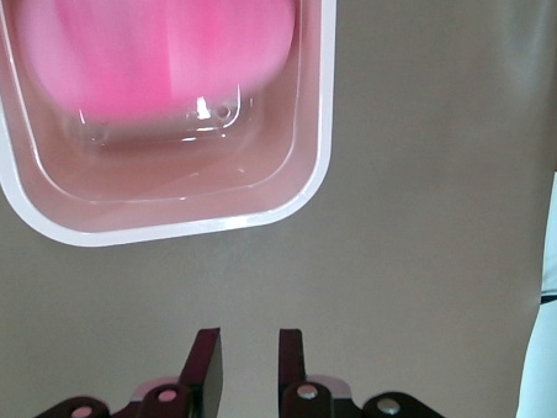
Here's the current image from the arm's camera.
How far is the tub @ x=317, y=132 in front of your fingers, counting only the gripper's forward direction? Reply in plain English. Approximately 214 mm.
The toy @ x=157, y=20, left or right of the fingertips, and how much? Reply in plain English. Should be 71 mm left.
Say the move that gets the fingers lined up with the tub @ x=317, y=132. Reply in plain English. It needs 41 mm right and 74 mm up.
What up/down adjustment of the end effector, in its own frame, centers it on the toy @ x=157, y=20? Reply in plain English. Go 149 mm up.
After a 300 mm push forward along its pointing axis, is the end effector still shy of the toy @ x=157, y=20? Yes or no? no
